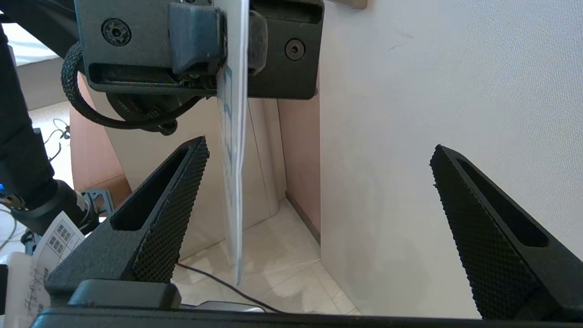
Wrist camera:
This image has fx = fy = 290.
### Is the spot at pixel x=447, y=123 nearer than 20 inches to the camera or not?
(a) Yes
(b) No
a

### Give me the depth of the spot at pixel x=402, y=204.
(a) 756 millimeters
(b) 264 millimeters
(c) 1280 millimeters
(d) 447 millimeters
d

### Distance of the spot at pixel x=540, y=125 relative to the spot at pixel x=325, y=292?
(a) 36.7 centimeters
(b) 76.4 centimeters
b

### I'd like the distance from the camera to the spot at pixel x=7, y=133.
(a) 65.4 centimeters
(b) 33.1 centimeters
b

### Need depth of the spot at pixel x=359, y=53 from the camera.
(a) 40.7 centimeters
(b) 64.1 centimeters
a

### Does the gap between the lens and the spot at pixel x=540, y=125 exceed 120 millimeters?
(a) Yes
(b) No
a

